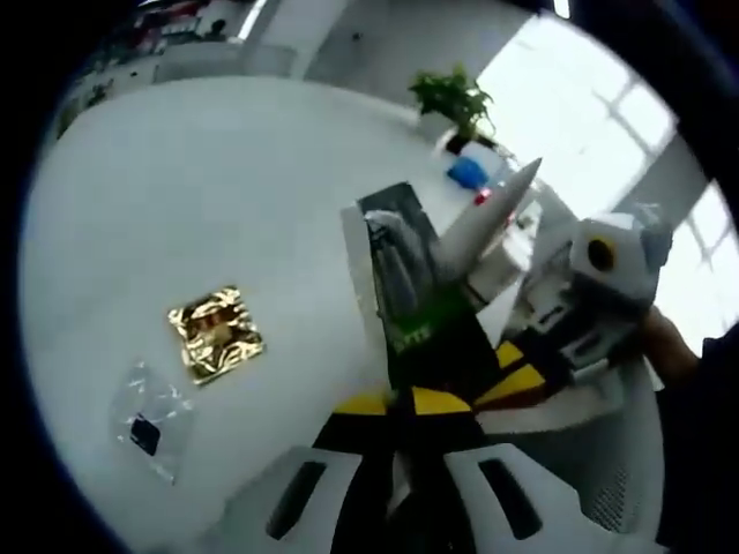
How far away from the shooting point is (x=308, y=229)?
0.811 ft

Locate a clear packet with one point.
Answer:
(147, 418)

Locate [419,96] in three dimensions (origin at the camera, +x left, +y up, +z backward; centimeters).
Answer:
(-10.6, 72.5, -73.8)

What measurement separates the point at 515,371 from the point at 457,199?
48.1 centimetres

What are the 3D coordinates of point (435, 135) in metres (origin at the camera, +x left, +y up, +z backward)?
(-0.173, 0.590, -0.835)

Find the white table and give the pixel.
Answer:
[173,196]

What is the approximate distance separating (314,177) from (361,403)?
0.315m

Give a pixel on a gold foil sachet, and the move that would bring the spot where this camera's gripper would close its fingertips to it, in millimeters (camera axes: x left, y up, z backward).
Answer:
(215, 334), offset (123, 15, -14)

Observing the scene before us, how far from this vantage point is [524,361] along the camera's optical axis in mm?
143

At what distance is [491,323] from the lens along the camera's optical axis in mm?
301

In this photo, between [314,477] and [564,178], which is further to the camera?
[564,178]

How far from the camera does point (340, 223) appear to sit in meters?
0.277

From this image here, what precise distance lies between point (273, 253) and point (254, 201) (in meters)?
0.081

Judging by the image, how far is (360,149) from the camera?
457 millimetres

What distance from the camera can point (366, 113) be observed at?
732mm

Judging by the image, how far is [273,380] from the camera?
5.66 inches

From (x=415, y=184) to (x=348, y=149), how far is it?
0.153m

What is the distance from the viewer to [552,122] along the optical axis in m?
1.398

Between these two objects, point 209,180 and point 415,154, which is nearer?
point 209,180

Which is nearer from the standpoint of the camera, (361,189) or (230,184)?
(230,184)
